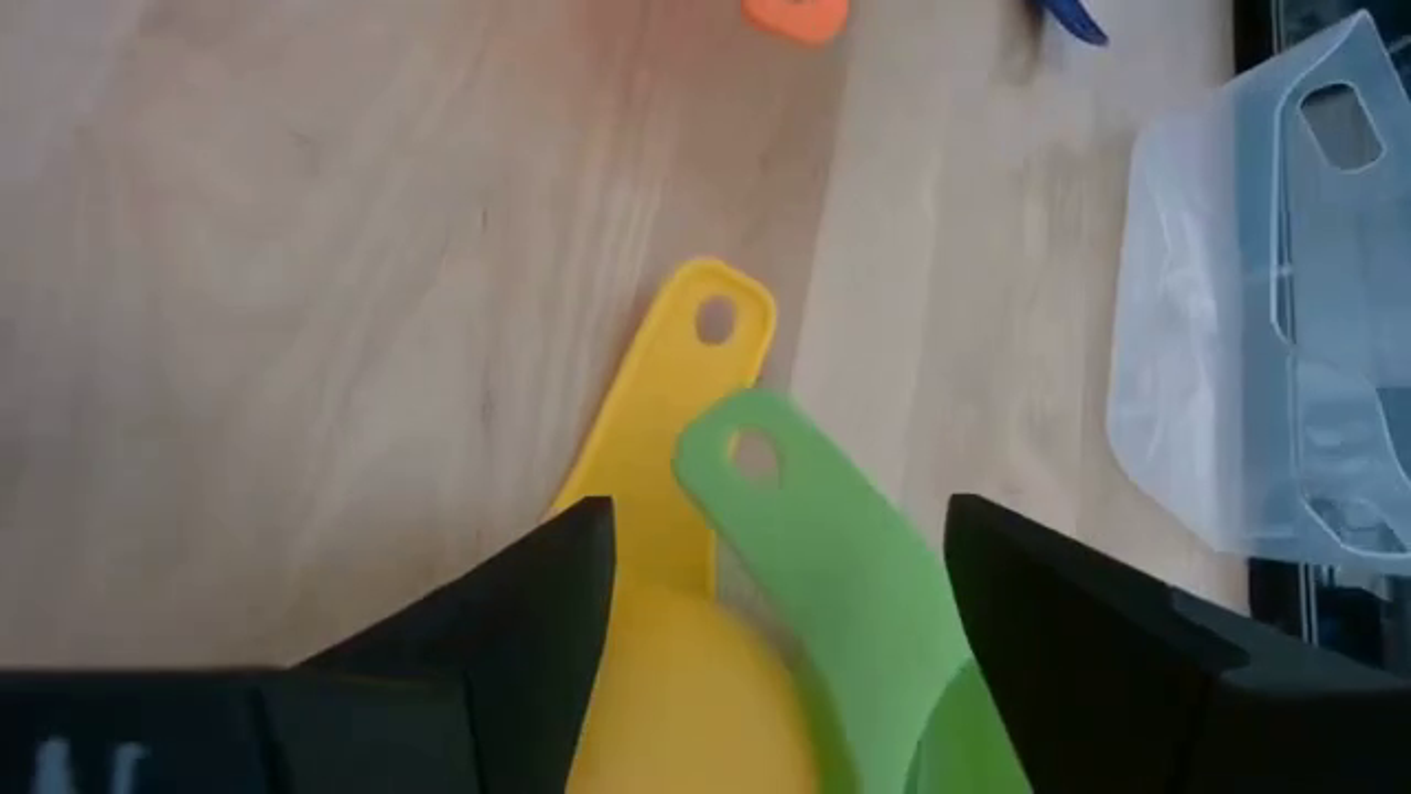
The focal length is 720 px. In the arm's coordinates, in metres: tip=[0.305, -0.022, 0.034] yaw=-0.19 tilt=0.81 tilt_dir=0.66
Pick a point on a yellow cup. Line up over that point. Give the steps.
Yellow cup: pixel (662, 442)
Going straight down, the gripper lands at: (652, 531)
Error right in the image ≈ 0.002 m
Error up in the image ≈ 0.018 m
Image right, in the arm's axes = (cos(yaw), sin(yaw)) = (cos(-0.19), sin(-0.19)) = (0.982, -0.189)
Image up, in the arm's axes = (-sin(yaw), cos(yaw)) = (0.189, 0.982)
Move = error right × image right + error up × image up = 0.002 × (0.982, -0.189) + 0.018 × (0.189, 0.982) = (0.005, 0.017) m
New position = tip + move = (0.305, -0.022) + (0.005, 0.017) = (0.310, -0.005) m
Length of the move = √(0.005² + 0.017²) = 0.018 m
Already lined up (within 0.02 m)? 0.018 < 0.02, so yes
